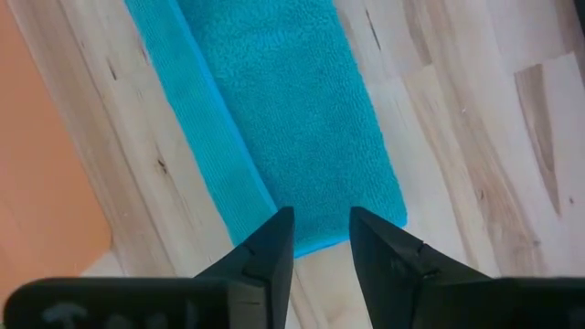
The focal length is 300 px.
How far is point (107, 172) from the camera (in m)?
0.219
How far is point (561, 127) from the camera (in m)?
0.201
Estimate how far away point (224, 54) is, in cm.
20.1
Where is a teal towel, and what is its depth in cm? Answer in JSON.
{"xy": [252, 59], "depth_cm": 20.1}
